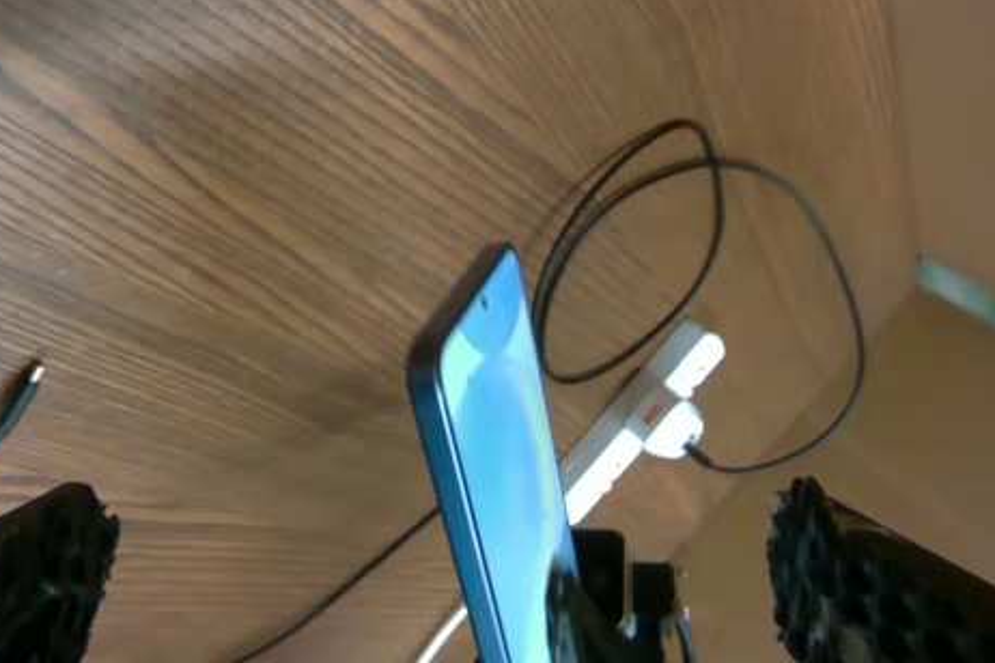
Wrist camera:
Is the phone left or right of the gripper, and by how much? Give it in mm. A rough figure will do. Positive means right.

7

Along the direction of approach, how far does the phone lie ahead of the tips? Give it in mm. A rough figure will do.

68

